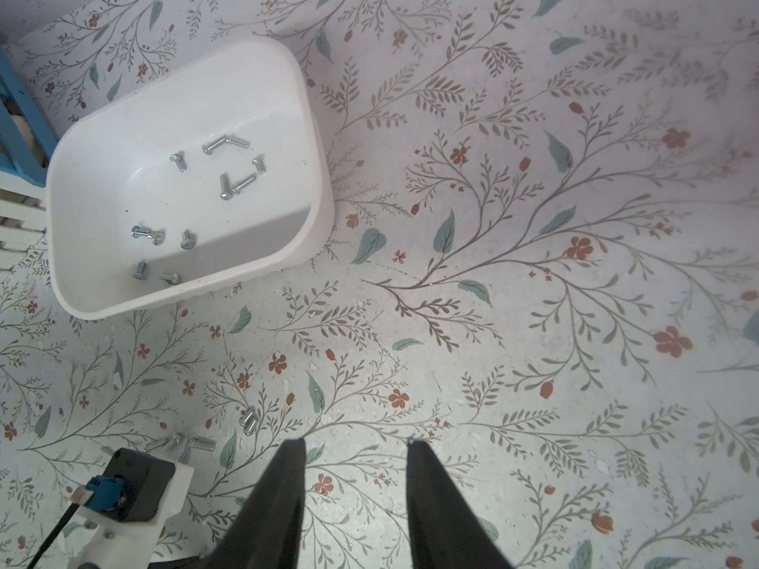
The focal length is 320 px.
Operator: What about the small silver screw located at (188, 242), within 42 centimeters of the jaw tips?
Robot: yes
